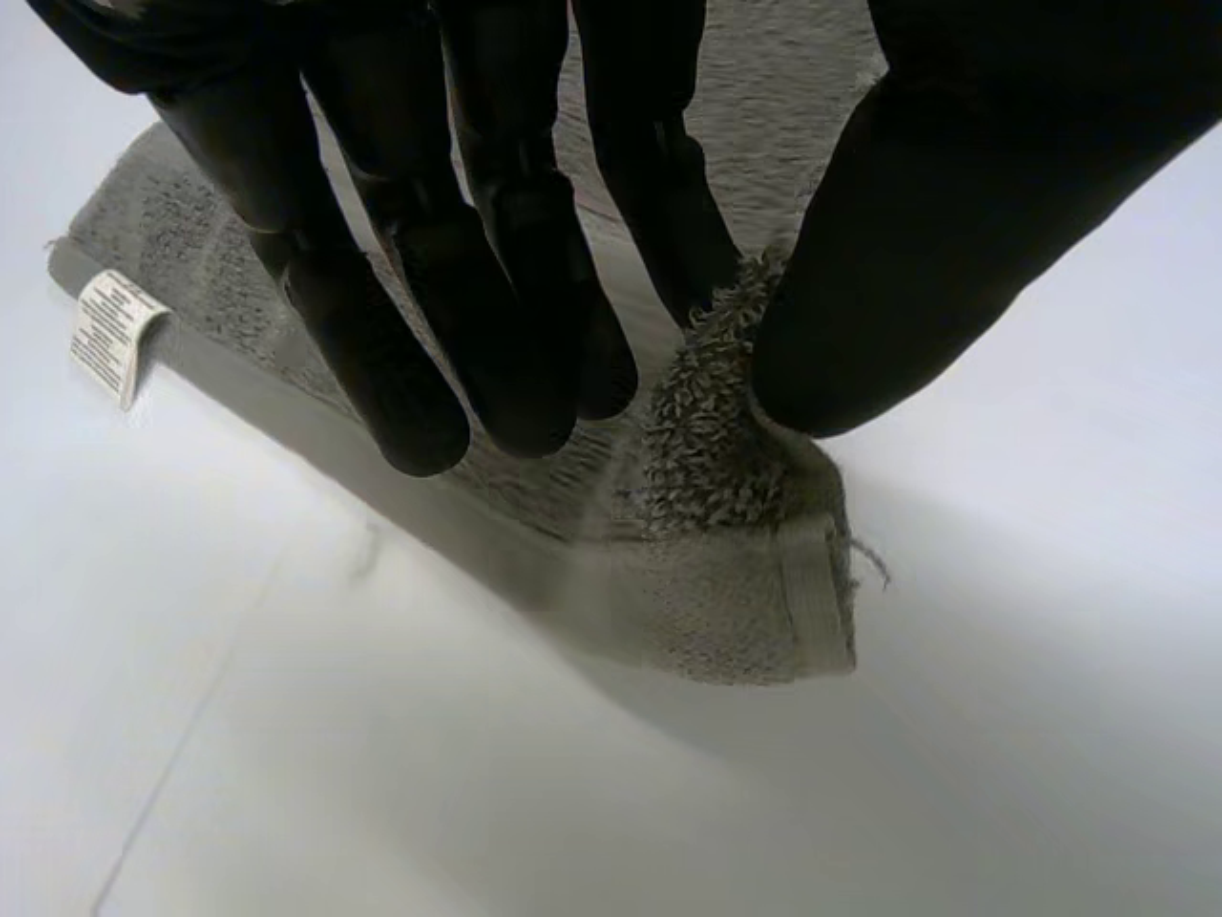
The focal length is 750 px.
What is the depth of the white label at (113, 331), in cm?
29.7
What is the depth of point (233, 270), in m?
0.276
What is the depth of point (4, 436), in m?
0.307
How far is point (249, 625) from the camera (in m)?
0.228
